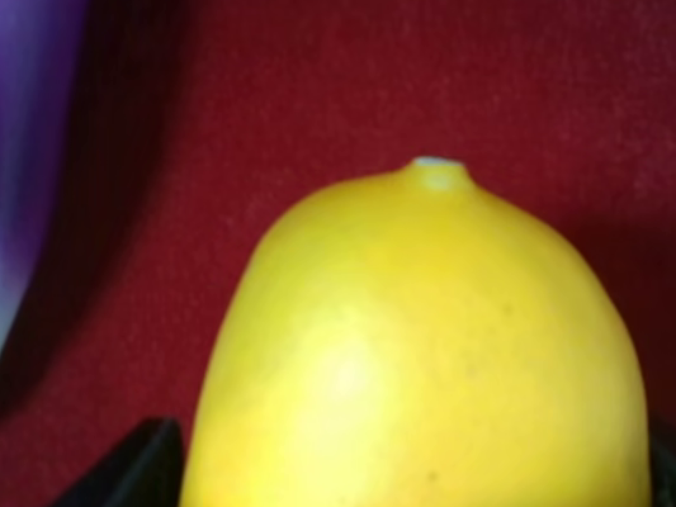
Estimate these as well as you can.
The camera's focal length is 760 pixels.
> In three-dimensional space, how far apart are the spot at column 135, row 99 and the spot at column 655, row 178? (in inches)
5.6 inches.
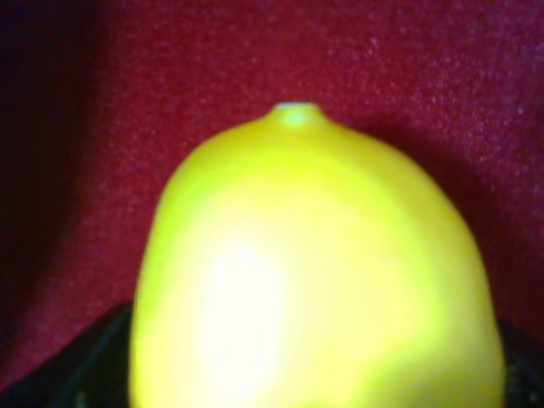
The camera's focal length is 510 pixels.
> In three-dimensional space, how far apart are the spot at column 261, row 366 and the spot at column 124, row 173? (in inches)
2.4 inches.
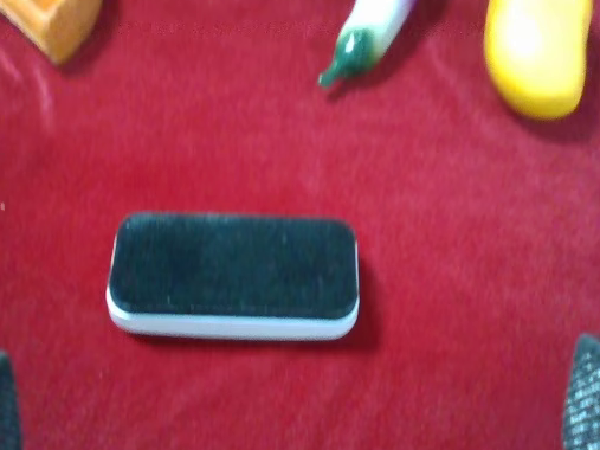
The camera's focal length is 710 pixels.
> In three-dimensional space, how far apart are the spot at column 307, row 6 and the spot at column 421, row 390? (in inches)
10.5 inches.
